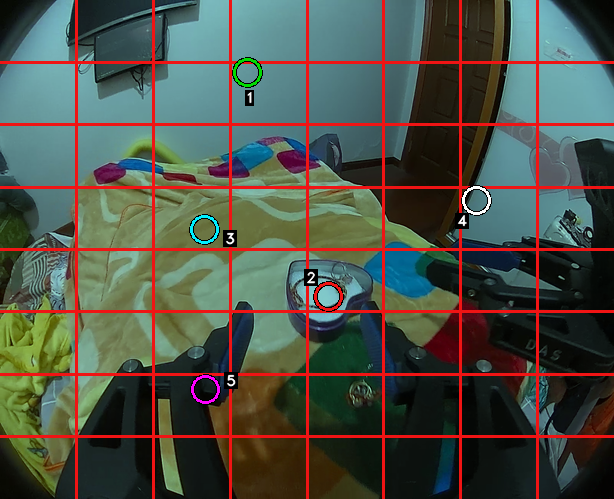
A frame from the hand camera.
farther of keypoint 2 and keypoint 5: Keypoint 2
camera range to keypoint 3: 0.324 m
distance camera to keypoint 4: 0.967 m
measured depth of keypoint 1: 1.036 m
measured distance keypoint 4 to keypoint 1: 1.422 m
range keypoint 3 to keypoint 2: 0.203 m
